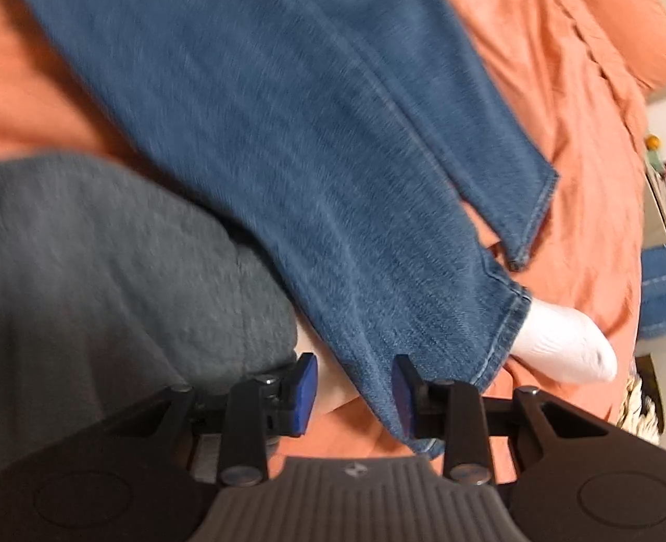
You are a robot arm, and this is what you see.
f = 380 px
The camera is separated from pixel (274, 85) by 232 mm.
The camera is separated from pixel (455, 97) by 344 mm.
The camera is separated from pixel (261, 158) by 211 mm.
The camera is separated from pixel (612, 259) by 467 mm.
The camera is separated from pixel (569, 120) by 446 mm.
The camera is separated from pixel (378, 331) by 229 mm.
